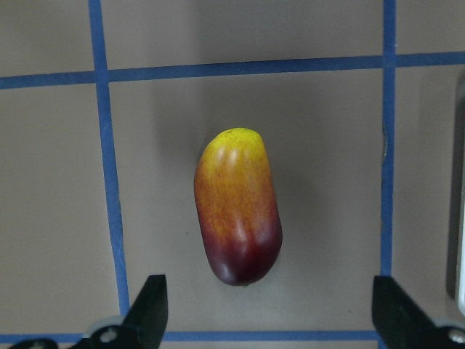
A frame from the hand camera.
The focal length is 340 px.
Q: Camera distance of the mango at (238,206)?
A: About 25.9 centimeters.
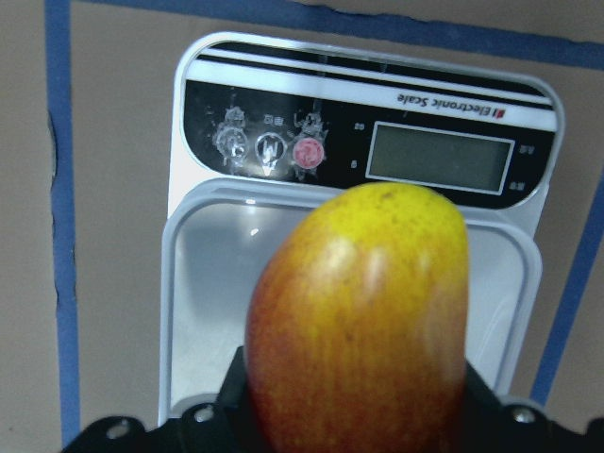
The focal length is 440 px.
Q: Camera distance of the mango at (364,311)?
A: About 11.1 centimeters.
